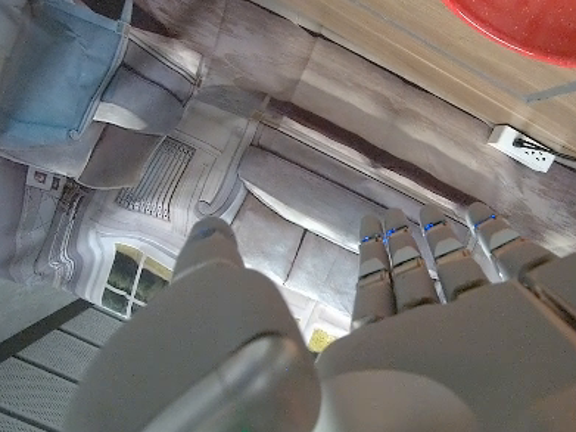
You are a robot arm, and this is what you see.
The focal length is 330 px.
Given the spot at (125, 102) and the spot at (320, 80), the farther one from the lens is the spot at (125, 102).
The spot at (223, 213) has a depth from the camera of 0.819 m.
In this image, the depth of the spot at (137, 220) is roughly 0.894 m.
